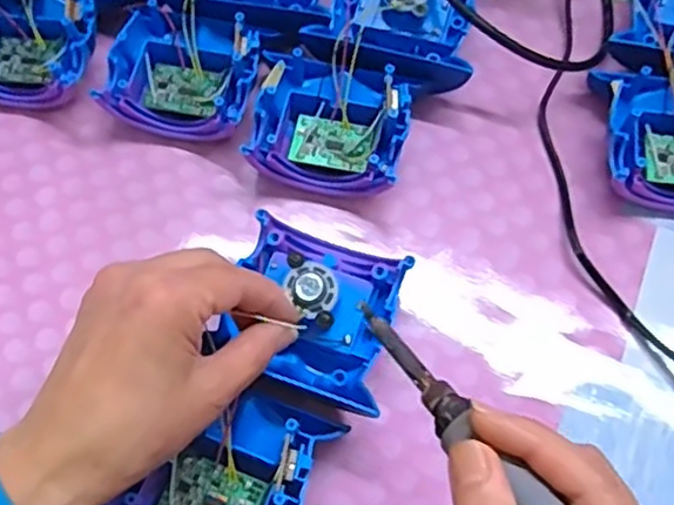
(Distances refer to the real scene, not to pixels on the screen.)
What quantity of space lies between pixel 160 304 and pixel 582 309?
0.226 meters

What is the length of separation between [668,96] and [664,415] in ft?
0.562

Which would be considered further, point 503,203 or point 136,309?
point 503,203

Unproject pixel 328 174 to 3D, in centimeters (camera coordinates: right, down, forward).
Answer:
(-0.5, -4.2, 41.2)

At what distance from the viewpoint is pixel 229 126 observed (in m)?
0.417

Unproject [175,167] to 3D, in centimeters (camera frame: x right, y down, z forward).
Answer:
(-9.2, -4.8, 43.0)

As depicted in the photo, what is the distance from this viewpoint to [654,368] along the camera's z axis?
1.276 feet

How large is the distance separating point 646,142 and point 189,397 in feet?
0.922

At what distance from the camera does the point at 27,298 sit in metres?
0.391

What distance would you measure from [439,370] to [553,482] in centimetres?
13.2

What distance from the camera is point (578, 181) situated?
43.0 centimetres

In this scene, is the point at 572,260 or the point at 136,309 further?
the point at 572,260

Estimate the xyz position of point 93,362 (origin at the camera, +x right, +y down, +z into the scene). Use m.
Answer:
(-0.091, 0.041, 0.280)

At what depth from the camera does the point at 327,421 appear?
1.175 feet

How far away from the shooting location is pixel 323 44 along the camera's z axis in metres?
0.435

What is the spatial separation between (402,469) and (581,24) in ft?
0.967

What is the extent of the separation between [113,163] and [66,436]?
0.198 m

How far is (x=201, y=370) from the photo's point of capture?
300 mm

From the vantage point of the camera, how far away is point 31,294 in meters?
0.392

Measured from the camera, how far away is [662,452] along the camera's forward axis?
14.54 inches
